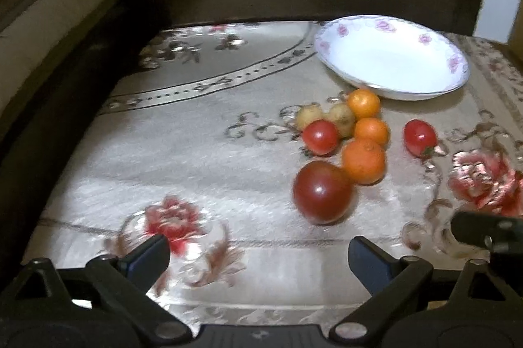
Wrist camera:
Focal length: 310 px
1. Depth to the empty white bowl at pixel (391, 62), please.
Looks like 33.1 centimeters.
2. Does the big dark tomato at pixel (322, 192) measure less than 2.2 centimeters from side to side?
no
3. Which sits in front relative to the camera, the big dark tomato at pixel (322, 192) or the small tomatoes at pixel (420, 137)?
The big dark tomato is closer.
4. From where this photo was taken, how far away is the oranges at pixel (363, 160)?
21.8 centimeters, roughly.
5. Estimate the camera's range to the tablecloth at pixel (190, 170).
Close to 25.2 centimeters.
